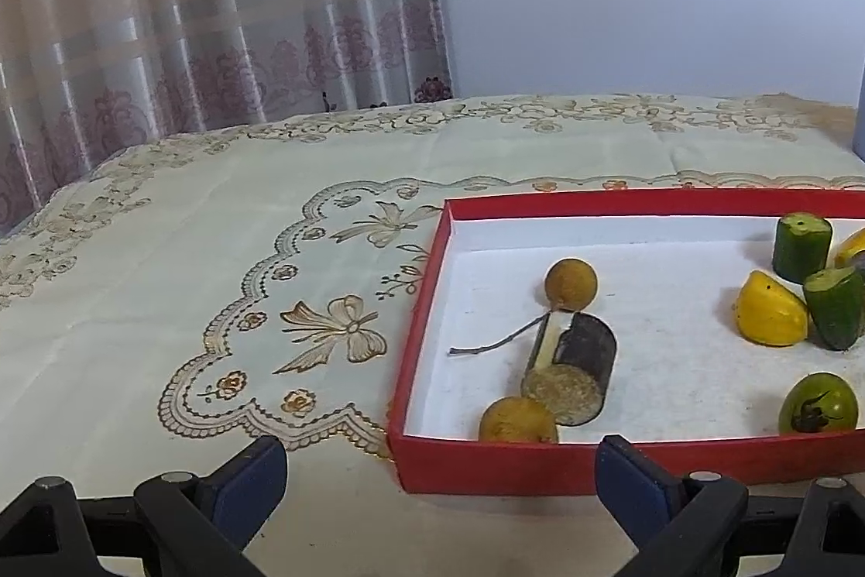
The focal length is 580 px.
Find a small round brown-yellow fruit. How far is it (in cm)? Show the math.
Position in the image: (513, 420)
Edges: (480, 418), (553, 420)
Size in pixels = √((553 − 480)² + (420 − 418)²) = 73 px
Real size ≈ 2.7 cm
Distance from the camera = focal length × real size ÷ size in pixels = 580 × 2.7 ÷ 73 = 21.5 cm
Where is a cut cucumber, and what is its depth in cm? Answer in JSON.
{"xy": [801, 239], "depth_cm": 27.1}
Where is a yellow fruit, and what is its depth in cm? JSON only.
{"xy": [771, 316], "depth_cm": 24.4}
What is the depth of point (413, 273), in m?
0.346
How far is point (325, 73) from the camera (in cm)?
113.1
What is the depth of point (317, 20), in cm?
106.4
